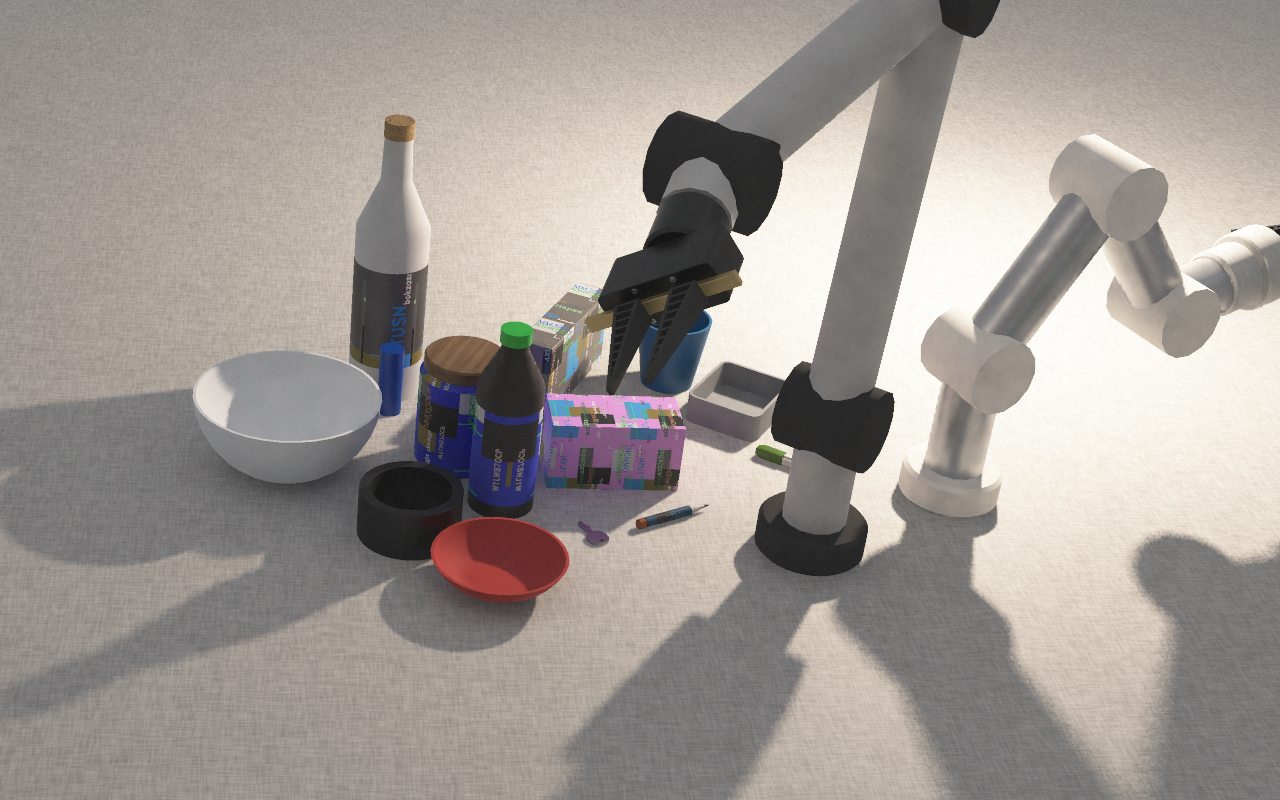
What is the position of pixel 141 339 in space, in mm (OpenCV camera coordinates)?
(-537, -65, 2118)

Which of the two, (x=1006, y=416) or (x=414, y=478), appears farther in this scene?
(x=1006, y=416)

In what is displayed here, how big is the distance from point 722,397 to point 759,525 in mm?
291

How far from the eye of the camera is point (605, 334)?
2257mm

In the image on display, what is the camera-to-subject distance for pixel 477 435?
73.33 inches

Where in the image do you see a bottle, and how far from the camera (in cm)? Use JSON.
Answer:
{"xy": [507, 428], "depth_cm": 184.2}

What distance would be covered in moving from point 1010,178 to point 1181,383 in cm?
60.5

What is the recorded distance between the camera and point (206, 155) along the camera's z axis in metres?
2.569

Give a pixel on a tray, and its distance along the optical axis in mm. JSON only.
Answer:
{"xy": [734, 401], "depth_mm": 2147}

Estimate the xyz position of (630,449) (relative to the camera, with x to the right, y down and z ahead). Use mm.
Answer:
(-9, 49, 1942)

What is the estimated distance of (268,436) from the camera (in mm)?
1964

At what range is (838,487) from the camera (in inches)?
72.69

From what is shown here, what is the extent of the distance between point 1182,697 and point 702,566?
0.452m

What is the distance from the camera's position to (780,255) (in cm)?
250.6

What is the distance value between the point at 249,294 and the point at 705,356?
524mm

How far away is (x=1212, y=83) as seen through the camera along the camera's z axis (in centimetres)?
333.0

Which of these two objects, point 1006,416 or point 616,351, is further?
point 1006,416

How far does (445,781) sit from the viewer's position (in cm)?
155.2

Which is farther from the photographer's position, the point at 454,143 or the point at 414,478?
the point at 454,143
